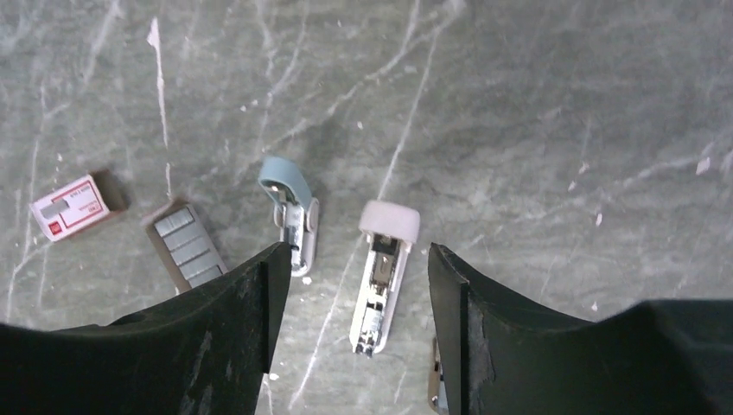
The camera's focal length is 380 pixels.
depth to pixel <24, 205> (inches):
13
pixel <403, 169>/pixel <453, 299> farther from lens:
pixel <403, 169>
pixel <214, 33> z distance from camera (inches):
11
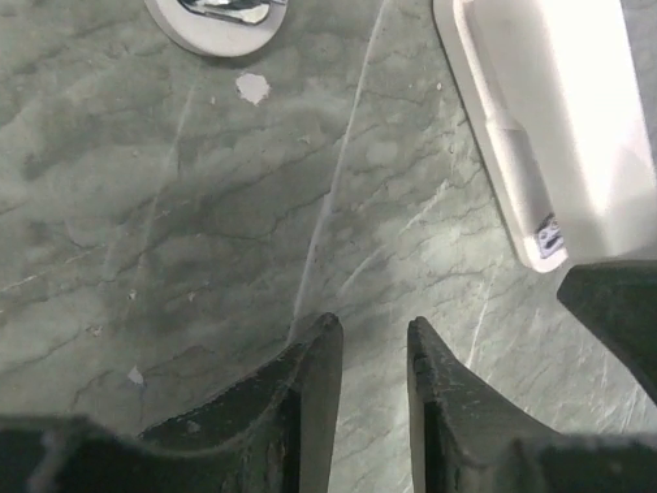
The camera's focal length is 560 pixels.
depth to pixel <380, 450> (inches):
7
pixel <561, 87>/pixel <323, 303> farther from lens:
pixel <323, 303>
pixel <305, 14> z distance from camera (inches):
5
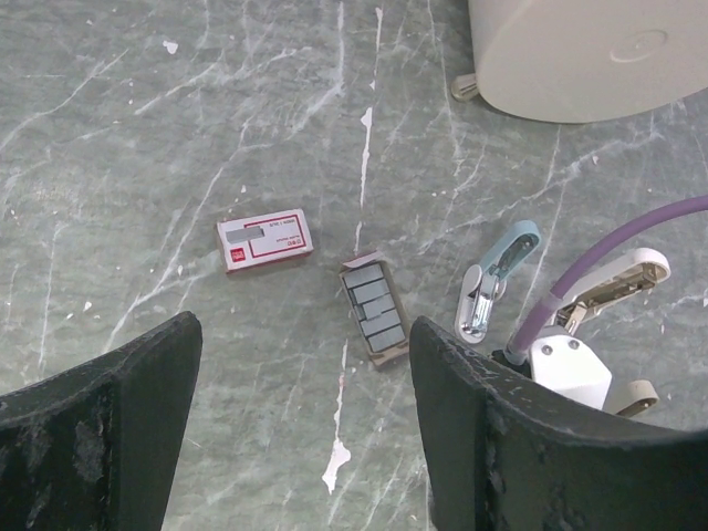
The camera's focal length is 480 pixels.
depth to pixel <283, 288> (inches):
15
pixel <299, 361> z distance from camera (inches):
14
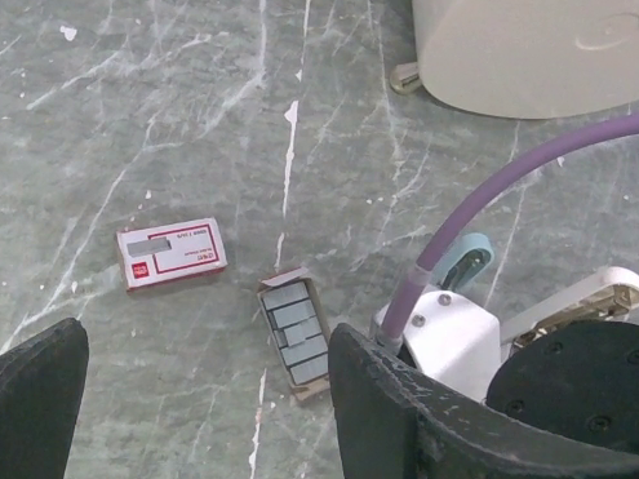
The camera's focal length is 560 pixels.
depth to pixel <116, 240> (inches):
14
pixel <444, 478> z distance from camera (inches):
3
